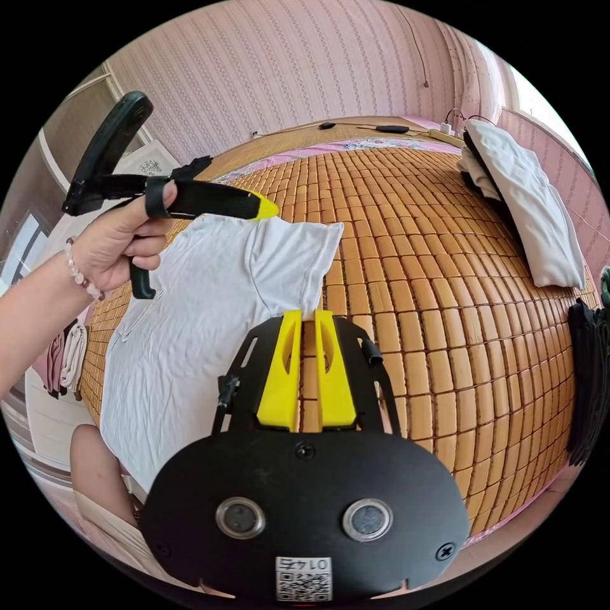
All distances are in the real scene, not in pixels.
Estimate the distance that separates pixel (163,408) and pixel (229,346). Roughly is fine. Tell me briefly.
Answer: They're about 149 millimetres apart.
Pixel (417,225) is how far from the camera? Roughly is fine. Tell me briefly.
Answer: 217 millimetres.
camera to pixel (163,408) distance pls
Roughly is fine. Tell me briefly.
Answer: 183 millimetres.
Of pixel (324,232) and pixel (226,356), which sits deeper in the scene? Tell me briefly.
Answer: pixel (324,232)
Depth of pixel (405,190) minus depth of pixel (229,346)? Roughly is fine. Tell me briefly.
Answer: Just about 61 millimetres.
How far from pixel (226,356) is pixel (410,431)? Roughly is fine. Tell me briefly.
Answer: That's roughly 208 millimetres.
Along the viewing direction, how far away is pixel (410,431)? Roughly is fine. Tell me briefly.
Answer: Estimated at 117 millimetres.
